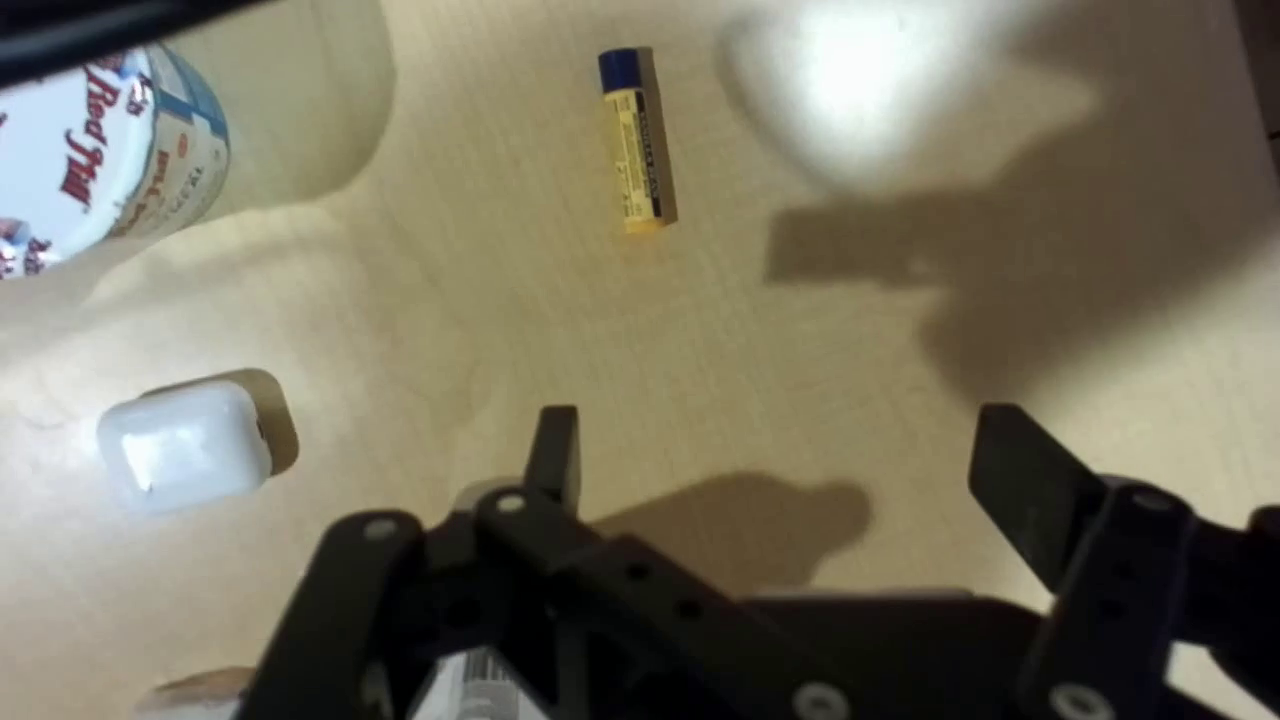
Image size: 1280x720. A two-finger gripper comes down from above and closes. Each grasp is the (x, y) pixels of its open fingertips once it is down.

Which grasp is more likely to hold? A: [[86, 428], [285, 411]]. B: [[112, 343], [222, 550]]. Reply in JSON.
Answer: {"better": "A", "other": "blocked"}

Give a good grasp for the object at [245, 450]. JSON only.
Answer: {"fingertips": [[163, 361], [217, 523]]}

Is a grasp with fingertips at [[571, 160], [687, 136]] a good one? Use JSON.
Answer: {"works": true}

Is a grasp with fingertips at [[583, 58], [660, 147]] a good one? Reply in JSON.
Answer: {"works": false, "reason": "finger_hits_object"}

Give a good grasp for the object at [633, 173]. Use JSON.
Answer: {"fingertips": [[582, 153], [676, 138]]}

